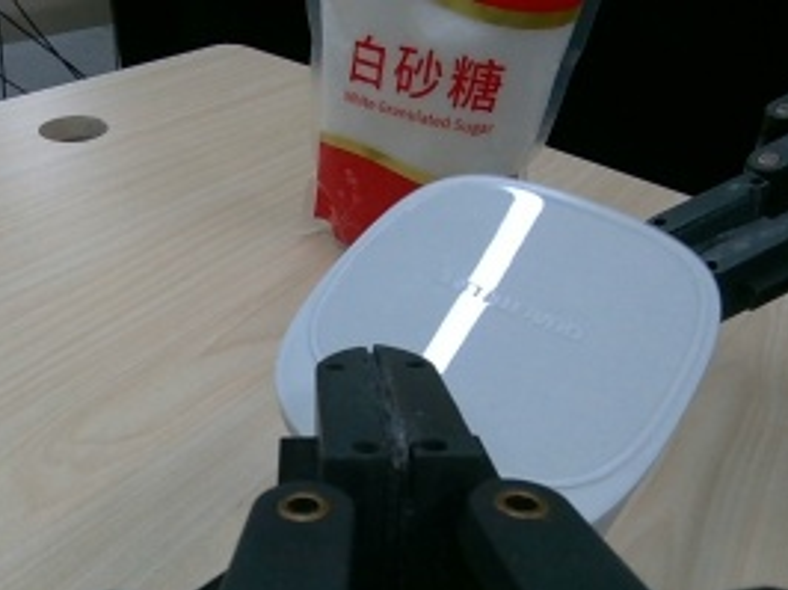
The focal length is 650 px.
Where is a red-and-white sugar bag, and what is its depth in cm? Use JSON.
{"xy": [439, 102], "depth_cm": 28.9}
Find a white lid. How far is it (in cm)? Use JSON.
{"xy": [522, 315], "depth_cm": 13.4}
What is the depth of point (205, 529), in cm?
22.8
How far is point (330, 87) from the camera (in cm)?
31.5
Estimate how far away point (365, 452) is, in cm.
8.1
